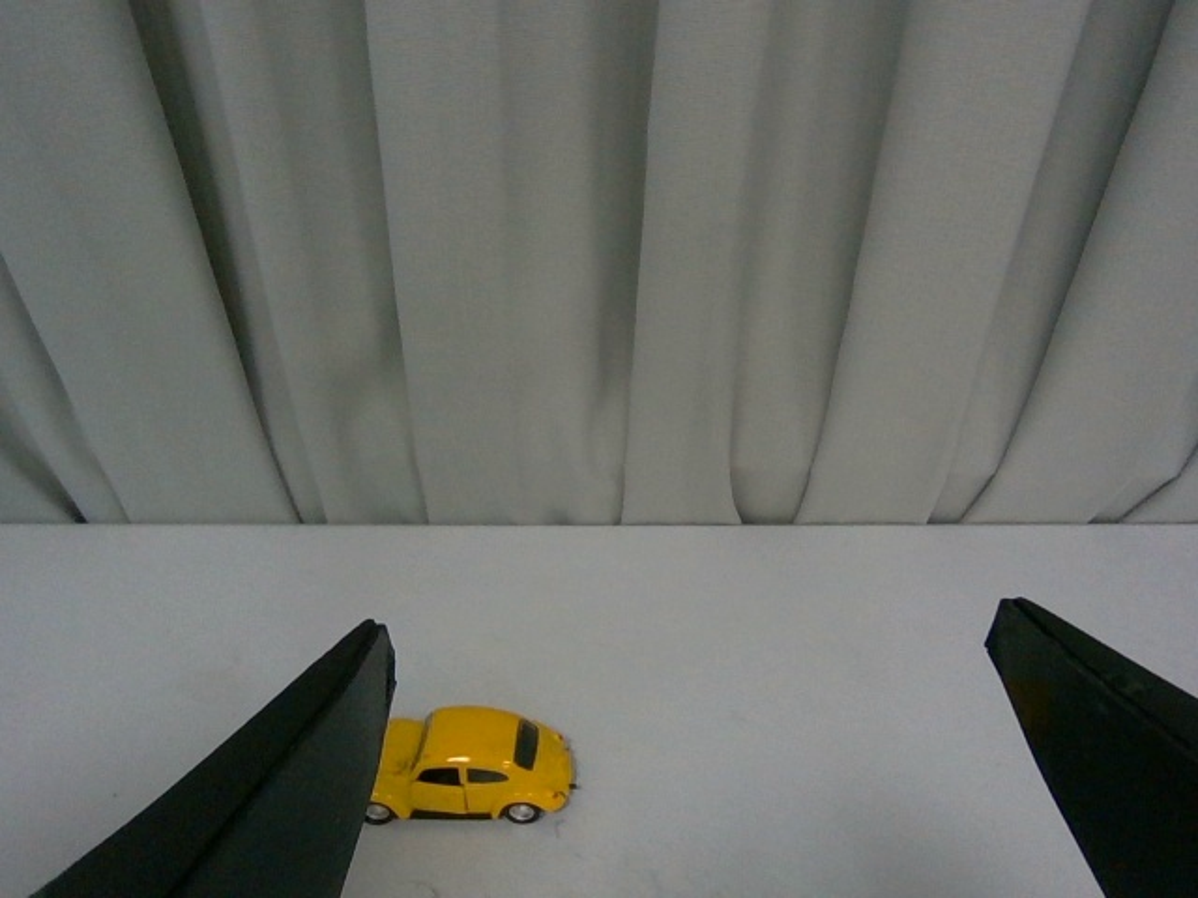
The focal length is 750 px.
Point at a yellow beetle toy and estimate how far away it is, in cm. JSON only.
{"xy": [470, 764], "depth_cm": 33.9}
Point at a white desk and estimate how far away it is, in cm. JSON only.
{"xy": [843, 620], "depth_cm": 49.2}
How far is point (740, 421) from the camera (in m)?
0.523
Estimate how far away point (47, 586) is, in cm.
52.5
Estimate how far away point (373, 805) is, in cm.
36.0
